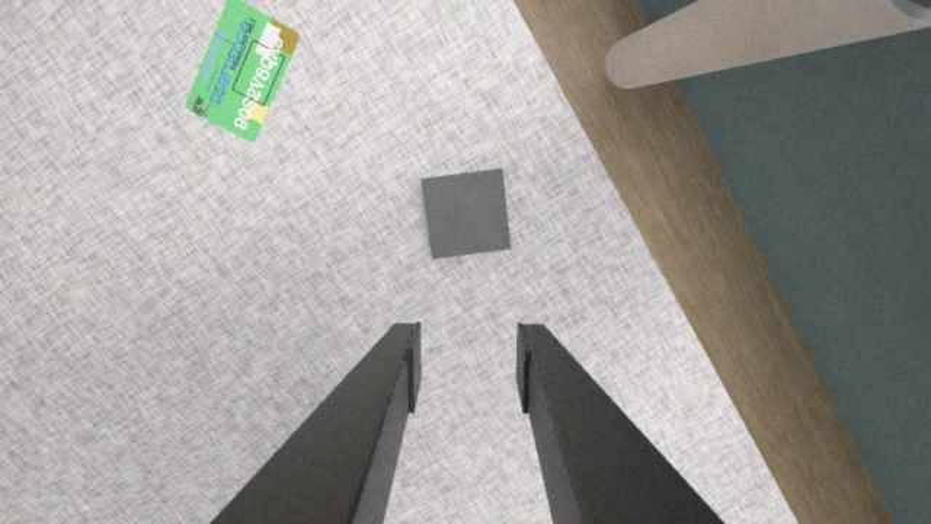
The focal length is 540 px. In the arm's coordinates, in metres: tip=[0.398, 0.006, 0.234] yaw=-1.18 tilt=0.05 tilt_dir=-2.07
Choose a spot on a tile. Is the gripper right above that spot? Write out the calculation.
Tile: pixel (466, 213)
Where the gripper would land: (457, 213)
Offset right in the picture ≈ 0.007 m
Offset up in the picture ≈ 0.000 m
Picture right, in the arm's axes = (cos(yaw), sin(yaw)) = (cos(-1.18), sin(-1.18)) = (0.381, -0.925)
Picture up, in the arm's axes = (-sin(yaw), cos(yaw)) = (0.925, 0.381)
Move = offset right * picture right + offset up * picture up = 0.007 * (0.381, -0.925) + 0.000 * (0.925, 0.381) = (0.003, -0.006) m
Goal = tip + move = (0.398, 0.006) + (0.003, -0.006) = (0.401, 0.000) m
Distance to move = sqrt(0.003^2 + (-0.006)^2) = 0.007 m
Lined up (within 0.02 m)? 0.007 < 0.02, so yes
